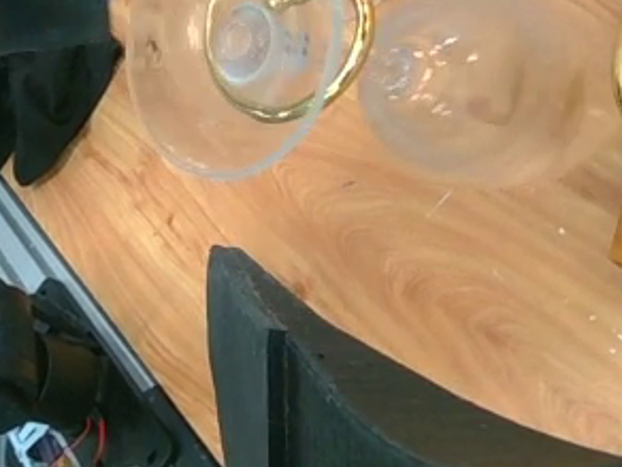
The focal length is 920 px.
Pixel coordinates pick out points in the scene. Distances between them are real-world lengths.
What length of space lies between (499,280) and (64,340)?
294mm

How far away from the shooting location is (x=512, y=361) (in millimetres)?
518

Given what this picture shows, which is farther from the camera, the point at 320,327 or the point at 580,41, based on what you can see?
the point at 580,41

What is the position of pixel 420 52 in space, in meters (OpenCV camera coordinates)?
(0.066, -0.114, 0.597)

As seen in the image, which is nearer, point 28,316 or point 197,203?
point 28,316

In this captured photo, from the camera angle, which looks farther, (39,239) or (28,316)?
(39,239)

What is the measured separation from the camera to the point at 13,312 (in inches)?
22.64

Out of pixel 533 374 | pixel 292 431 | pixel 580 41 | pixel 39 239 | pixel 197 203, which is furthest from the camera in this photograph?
pixel 39 239

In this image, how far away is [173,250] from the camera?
0.668 m

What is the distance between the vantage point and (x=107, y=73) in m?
0.761

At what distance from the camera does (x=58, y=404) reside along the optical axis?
2.023 feet

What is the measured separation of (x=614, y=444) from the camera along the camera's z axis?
18.99 inches

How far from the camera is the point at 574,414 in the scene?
49.5 centimetres

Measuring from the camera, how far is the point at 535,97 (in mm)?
550

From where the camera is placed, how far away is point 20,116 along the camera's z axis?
2.437 ft

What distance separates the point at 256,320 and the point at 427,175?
47.2 cm

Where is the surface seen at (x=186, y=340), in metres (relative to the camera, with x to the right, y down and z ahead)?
(-0.087, 0.073, 0.641)

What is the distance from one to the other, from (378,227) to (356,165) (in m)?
0.046

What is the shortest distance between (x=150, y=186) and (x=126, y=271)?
0.223 ft

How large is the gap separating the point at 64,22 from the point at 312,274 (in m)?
0.395

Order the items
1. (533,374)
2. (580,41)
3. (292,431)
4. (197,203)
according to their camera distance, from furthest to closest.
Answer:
(197,203), (580,41), (533,374), (292,431)

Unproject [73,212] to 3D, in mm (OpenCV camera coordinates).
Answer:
(-195, -16, 742)

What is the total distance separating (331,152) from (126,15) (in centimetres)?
27.0
